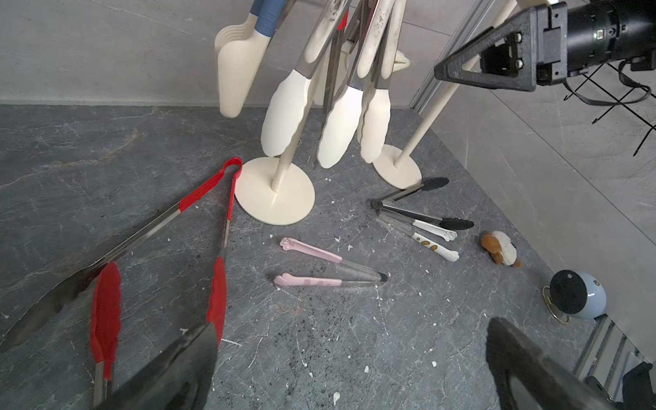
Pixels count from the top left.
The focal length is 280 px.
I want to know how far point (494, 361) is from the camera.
3.6in

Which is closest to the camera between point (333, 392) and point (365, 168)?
Point (333, 392)

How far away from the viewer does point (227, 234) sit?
16.2in

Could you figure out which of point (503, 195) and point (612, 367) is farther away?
Point (503, 195)

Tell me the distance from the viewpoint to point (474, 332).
18.7in

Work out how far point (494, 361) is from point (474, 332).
18.1in

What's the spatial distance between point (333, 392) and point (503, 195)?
26.9in

